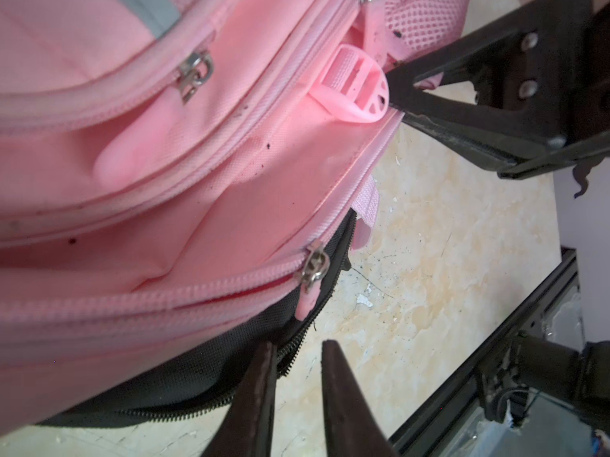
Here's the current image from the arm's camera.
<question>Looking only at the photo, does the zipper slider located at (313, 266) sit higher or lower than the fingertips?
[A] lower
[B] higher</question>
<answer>B</answer>
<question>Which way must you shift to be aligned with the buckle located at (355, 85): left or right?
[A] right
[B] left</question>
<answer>A</answer>
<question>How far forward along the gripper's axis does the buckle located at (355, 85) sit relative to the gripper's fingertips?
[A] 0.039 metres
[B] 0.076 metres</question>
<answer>B</answer>
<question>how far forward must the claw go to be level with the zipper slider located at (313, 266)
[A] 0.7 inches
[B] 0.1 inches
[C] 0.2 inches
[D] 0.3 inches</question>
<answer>A</answer>
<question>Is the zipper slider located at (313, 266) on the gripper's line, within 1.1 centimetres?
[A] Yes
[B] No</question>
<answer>B</answer>
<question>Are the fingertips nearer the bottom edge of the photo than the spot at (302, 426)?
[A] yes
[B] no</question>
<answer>B</answer>
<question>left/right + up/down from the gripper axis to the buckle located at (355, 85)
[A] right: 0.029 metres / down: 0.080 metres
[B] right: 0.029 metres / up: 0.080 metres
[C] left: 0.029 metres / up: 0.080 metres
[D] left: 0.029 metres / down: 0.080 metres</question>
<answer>B</answer>
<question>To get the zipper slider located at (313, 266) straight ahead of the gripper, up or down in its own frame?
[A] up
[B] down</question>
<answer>A</answer>
